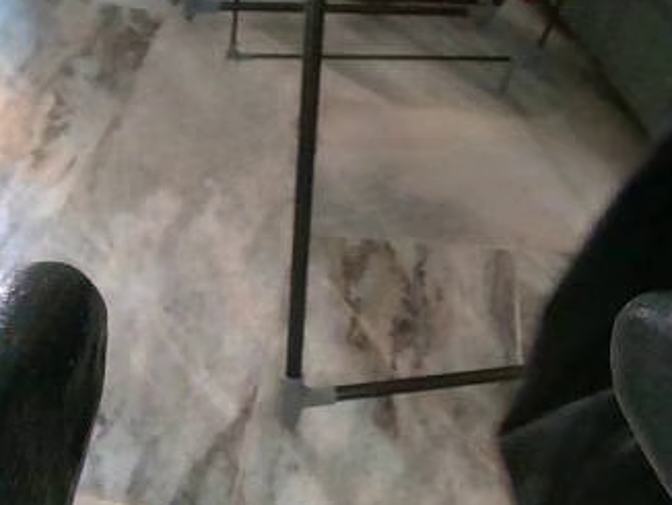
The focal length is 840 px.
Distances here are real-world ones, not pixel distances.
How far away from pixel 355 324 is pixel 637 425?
912 millimetres

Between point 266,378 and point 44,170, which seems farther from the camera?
point 44,170

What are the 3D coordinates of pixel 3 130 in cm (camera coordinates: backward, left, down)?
(-112.6, 44.8, -16.4)

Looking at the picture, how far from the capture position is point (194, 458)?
855 millimetres

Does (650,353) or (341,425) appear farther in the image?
(341,425)

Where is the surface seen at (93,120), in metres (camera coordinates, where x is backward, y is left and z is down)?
(-1.168, 0.337, -0.184)

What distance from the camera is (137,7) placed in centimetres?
136.7

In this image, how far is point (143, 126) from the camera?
117.8 cm

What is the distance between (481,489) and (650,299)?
2.771 feet

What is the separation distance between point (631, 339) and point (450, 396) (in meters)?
0.890

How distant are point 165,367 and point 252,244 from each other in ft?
0.708

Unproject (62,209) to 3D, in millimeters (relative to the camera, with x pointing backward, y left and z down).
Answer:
(-1049, 342, -54)

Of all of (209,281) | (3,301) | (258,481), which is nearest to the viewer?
(3,301)

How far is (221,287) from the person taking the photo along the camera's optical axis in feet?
3.316

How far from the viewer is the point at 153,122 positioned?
118.9 cm

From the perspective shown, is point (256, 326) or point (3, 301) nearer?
point (3, 301)

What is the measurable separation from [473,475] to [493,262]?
12.72 inches

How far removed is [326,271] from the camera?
3.460ft

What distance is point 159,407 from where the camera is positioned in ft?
2.913

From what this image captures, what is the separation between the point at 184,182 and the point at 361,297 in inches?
11.38

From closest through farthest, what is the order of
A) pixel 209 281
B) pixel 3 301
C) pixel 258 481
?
pixel 3 301, pixel 258 481, pixel 209 281

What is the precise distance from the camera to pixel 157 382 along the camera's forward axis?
2.975ft

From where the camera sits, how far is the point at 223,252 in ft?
3.435
